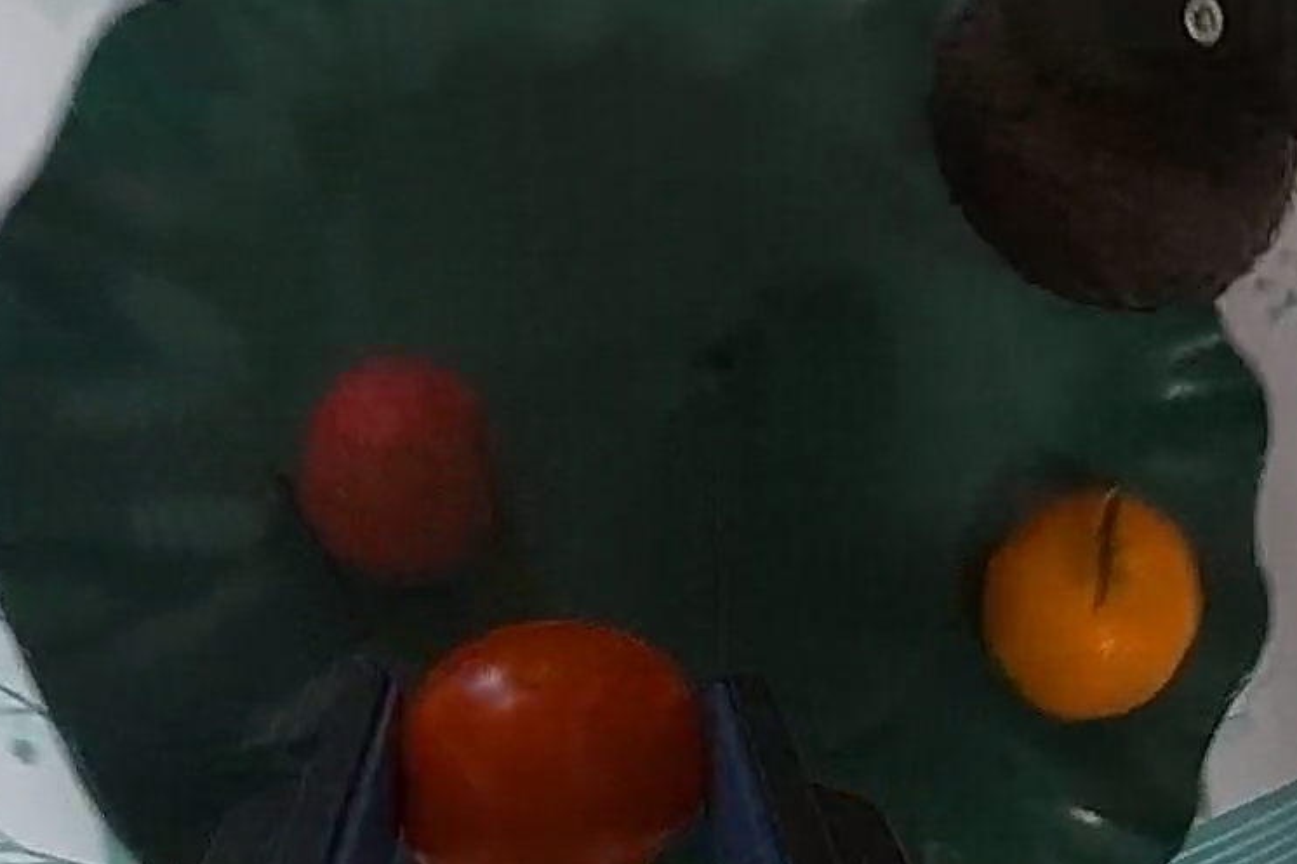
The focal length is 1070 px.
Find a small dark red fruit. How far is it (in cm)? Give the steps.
Pixel: (393, 461)
Edges: (395, 357), (395, 584)
Size in pixels = 584 − 357 = 227 px
Physical size ≈ 3.3 cm
Depth = focal length × physical size ÷ size in pixels = 1070 × 3.3 ÷ 227 = 15.6 cm
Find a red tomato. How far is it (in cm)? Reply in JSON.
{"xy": [555, 786], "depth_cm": 10.5}
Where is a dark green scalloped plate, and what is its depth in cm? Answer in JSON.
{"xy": [546, 96], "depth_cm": 20.1}
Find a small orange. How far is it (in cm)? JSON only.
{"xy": [1089, 600], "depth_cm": 15.6}
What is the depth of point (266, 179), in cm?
18.3
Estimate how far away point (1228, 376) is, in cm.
19.0
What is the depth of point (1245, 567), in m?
0.18
